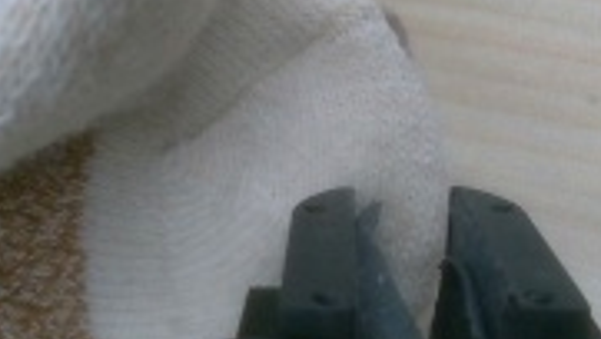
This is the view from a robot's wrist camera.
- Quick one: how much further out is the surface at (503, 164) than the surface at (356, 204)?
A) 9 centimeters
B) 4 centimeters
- B) 4 centimeters
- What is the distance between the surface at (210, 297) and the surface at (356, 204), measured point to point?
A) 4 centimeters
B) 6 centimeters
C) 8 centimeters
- A) 4 centimeters
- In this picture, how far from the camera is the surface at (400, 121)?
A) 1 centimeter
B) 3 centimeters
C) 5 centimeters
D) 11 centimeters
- D) 11 centimeters
